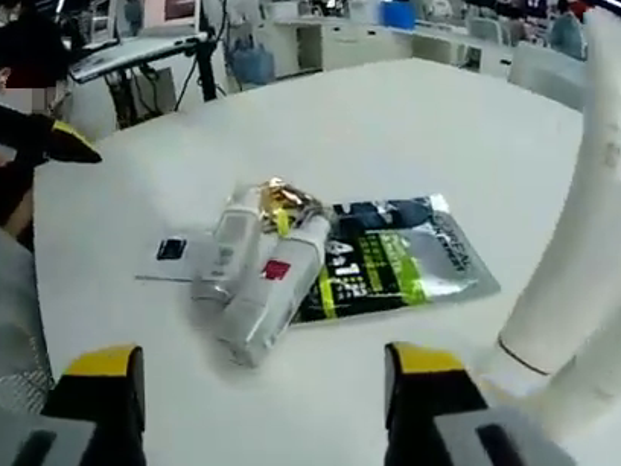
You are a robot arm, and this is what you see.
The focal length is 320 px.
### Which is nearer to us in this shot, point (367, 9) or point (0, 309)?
point (0, 309)

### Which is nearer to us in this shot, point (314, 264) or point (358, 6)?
point (314, 264)

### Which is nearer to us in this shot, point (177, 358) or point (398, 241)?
point (177, 358)

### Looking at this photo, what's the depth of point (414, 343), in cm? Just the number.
18.1

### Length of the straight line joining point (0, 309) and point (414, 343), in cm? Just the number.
30.8

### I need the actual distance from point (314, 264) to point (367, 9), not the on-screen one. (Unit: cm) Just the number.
294.9

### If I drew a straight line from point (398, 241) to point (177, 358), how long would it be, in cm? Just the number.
17.9

